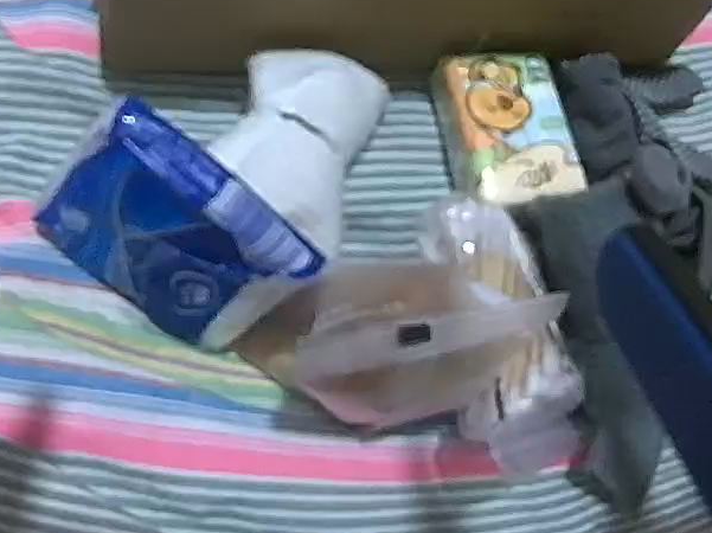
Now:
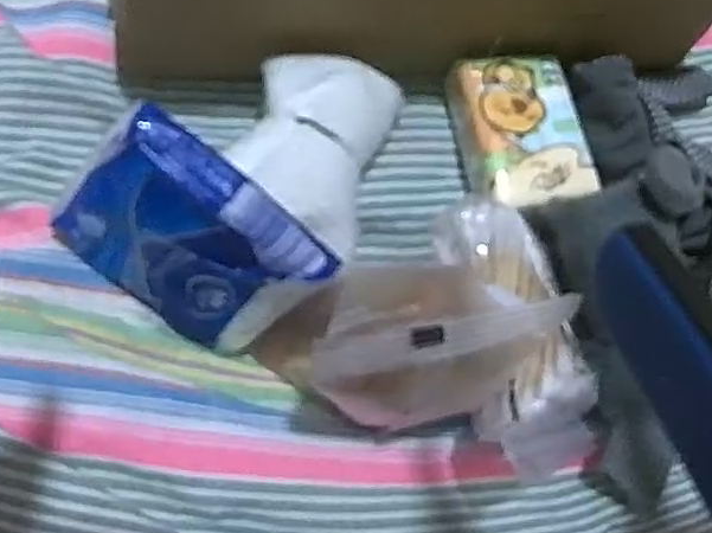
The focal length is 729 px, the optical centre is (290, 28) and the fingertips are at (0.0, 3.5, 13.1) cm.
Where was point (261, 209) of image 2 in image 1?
[245, 205]
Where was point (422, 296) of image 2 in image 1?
[407, 294]
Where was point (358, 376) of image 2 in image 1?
[342, 373]
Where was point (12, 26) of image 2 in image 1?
out of view
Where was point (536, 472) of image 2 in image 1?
[521, 470]
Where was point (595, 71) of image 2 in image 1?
[581, 69]
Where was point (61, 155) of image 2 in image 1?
[44, 149]
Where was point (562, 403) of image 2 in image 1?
[547, 402]
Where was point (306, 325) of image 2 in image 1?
[290, 322]
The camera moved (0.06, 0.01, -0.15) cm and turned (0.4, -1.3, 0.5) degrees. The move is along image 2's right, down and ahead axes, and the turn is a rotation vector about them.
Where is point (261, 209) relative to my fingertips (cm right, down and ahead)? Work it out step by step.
Same point in image 1: (245, 205)
Lens distortion: small
With the camera's turn undone = (245, 205) rotated by (-0.4, 1.3, -0.5) degrees = (263, 211)
Shift in x = 263 - 261 = 2 px, too small to triangulate
Depth by eye ~ 18.7 cm
Right of the camera = (x - centre x) * depth / focal length = (261 - 290) * 18.7 / 729 = -0.7 cm
Down from the camera = (y - centre y) * depth / focal length = (209 - 28) * 18.7 / 729 = 4.6 cm
Offset = (right, down, depth) - fingertips = (-0.7, 4.6, 18.7) - (0.0, 3.5, 13.1) = (-0.7, 1.1, 5.6) cm
Between the fingers? no
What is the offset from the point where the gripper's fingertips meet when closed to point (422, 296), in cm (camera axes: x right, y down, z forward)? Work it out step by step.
Same point in image 1: (407, 294)
Lens distortion: too large to triangulate
Depth by eye ~ 18.1 cm
Right of the camera ~ 3.5 cm
Down from the camera ~ 7.1 cm
Offset = (right, down, depth) - fingertips = (3.5, 7.1, 18.1) - (0.0, 3.5, 13.1) = (3.5, 3.6, 5.0) cm
Between the fingers? no
